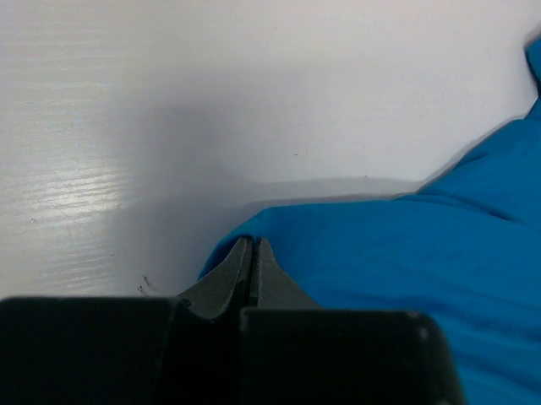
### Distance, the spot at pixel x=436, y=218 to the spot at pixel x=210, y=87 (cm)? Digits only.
17.1

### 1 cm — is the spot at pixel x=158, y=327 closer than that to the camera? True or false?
False

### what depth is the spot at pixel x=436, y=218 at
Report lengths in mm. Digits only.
226

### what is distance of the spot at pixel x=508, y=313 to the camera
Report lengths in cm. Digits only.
24.2

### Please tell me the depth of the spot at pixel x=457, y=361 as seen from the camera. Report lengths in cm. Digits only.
23.3

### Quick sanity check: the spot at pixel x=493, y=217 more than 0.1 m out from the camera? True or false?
True

